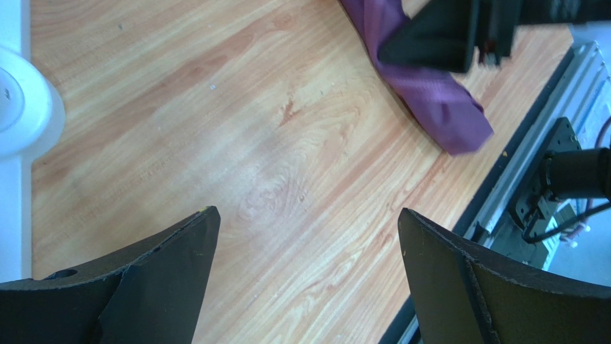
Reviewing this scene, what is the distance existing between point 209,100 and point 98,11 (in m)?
0.082

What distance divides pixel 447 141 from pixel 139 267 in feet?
0.999

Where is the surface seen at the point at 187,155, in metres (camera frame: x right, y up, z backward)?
(-0.079, 0.011, -0.215)

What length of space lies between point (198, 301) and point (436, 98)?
26.0 centimetres

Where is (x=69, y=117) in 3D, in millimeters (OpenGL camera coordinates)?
(-137, 32, -186)

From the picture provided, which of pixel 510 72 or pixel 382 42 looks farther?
pixel 510 72

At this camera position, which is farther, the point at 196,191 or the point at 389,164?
the point at 389,164

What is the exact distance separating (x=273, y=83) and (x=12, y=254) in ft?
0.610

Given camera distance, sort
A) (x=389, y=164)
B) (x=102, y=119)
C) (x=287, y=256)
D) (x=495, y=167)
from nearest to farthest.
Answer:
(x=102, y=119) < (x=287, y=256) < (x=389, y=164) < (x=495, y=167)

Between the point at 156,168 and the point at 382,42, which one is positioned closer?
the point at 156,168

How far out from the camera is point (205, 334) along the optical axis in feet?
0.693

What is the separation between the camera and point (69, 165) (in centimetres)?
18.4

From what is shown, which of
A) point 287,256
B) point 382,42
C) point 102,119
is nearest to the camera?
point 102,119

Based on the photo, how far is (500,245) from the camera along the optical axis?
37.1 centimetres

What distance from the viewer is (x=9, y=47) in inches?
6.45

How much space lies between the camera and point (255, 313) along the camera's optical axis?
0.228 m

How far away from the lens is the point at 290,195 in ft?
0.818

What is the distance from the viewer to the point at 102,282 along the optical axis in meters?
0.067

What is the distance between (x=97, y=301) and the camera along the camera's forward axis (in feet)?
0.212

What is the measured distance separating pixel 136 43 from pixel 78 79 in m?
0.041

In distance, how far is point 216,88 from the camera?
228 mm

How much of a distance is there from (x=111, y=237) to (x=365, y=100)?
8.85 inches

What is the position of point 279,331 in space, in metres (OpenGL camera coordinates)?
(-0.019, -0.118, -0.236)
